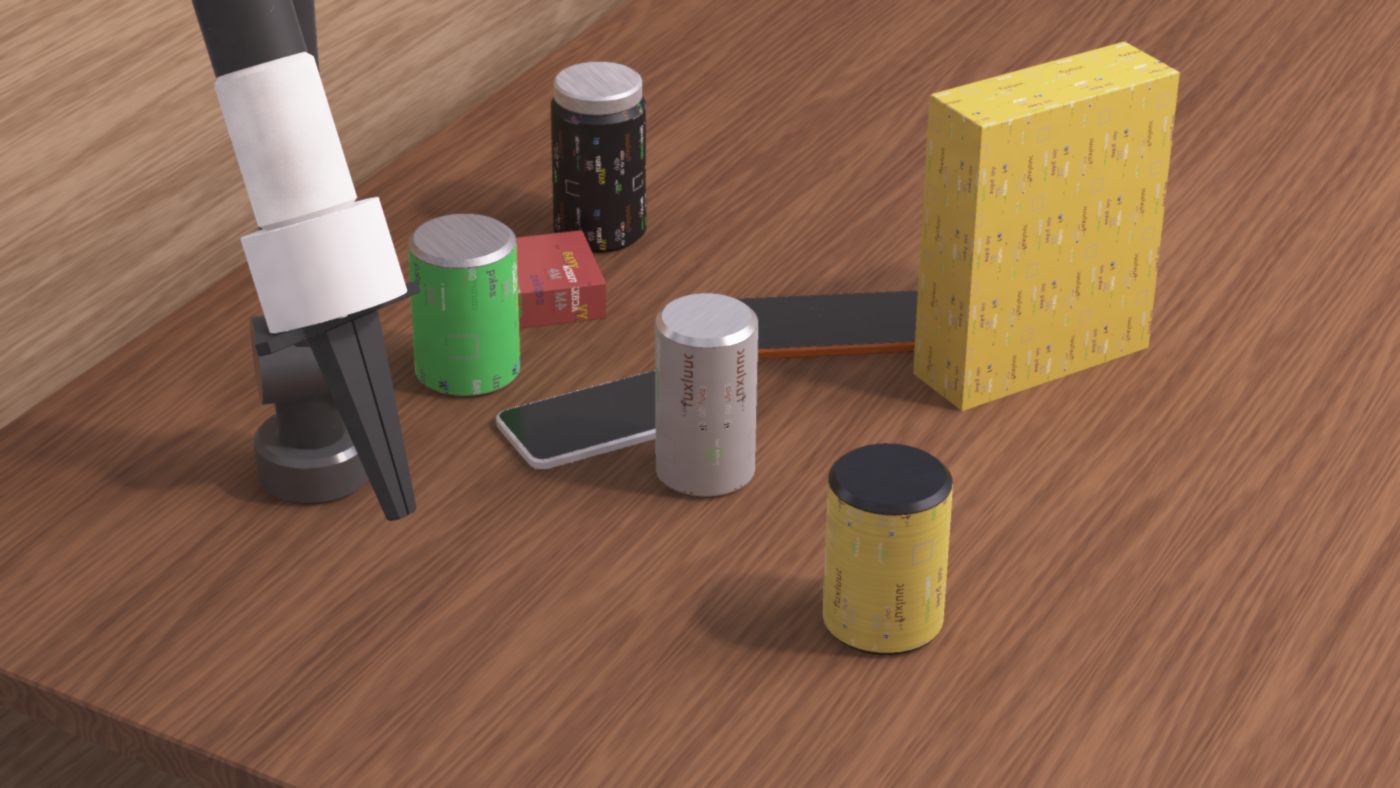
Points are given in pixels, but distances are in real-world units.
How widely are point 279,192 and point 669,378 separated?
503 mm

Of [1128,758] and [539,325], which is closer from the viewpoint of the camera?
[1128,758]

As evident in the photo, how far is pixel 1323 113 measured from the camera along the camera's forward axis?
2.250 m

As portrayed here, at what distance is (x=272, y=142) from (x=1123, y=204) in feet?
2.527

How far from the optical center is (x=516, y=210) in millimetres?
2090

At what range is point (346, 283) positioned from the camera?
1.242 metres

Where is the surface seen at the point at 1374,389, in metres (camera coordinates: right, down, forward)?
(0.475, -0.003, 1.872)

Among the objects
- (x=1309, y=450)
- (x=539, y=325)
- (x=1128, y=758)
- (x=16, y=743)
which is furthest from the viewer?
(x=16, y=743)

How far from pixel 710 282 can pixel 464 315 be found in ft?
0.818

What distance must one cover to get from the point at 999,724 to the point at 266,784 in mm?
424

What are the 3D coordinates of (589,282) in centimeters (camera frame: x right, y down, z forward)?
(-8.0, -8.1, 193.1)

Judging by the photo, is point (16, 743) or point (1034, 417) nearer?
point (1034, 417)

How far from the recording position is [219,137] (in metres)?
2.114

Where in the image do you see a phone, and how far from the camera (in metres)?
(583, 422), 1.811 metres

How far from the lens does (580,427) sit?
1.806 metres

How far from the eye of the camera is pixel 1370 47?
7.760 feet

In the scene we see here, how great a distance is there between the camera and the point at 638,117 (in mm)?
1984

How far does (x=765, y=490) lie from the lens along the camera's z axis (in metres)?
1.757
